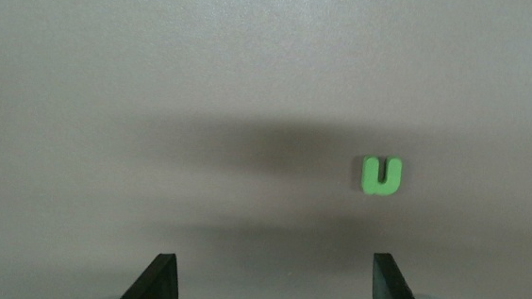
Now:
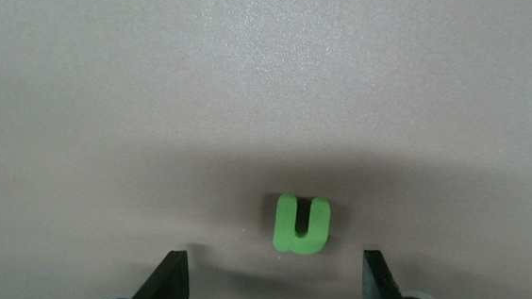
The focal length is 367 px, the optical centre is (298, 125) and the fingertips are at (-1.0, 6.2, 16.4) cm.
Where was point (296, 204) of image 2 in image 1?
[378, 161]
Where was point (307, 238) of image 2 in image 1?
[386, 184]
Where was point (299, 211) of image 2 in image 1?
[380, 166]
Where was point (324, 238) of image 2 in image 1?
[398, 183]
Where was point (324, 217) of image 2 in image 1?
[398, 169]
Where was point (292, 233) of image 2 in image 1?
[376, 181]
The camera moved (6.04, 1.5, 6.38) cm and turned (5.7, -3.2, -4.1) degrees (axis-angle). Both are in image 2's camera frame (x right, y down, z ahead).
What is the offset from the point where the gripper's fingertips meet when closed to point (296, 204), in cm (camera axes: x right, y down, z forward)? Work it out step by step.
In image 1: (378, 161)
Lens distortion: small
Without the rotation = (378, 161) rotated by (-5.7, 3.2, 4.1) degrees = (397, 206)
Parallax in x = 397 - 296 = 101 px
Pixels from centre = 397 - 298 = 99 px
Depth = (focal length × move right - pixels from centre × move ahead) / parallax = (367 × 6.04 - 99 × 6.38) / 101 = (2216.68 - 631.62) / 101 = 1585.06 / 101 = 15.7 cm
Right of the camera = (x - centre x) × depth / focal length = (296 - 298) × 15.7 / 367 = -0.1 cm
Down from the camera = (y - centre y) × depth / focal length = (204 - 125) × 15.7 / 367 = 3.4 cm
From the fingertips = (right, down, depth) - fingertips = (-0.1, 3.4, 15.7) - (-1.0, 6.2, 16.4) = (0.9, -2.8, -0.7) cm
Is that point where the fingertips would close? no
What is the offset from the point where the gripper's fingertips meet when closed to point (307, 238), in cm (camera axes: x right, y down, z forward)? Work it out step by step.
In image 1: (386, 184)
Lens distortion: small
Without the rotation = (386, 184) rotated by (-5.7, 3.2, 4.1) degrees = (404, 231)
Parallax in x = 404 - 307 = 97 px
Pixels from centre = 404 - 298 = 106 px
Depth = (focal length × move right - pixels from centre × move ahead) / parallax = (367 × 6.04 - 106 × 6.38) / 97 = (2216.68 - 676.28) / 97 = 1540.4 / 97 = 15.9 cm
Right of the camera = (x - centre x) × depth / focal length = (307 - 298) × 15.9 / 367 = 0.4 cm
Down from the camera = (y - centre y) × depth / focal length = (238 - 125) × 15.9 / 367 = 4.9 cm
From the fingertips = (right, down, depth) - fingertips = (0.4, 4.9, 15.9) - (-1.0, 6.2, 16.4) = (1.4, -1.3, -0.5) cm
Is that point where the fingertips would close? maybe
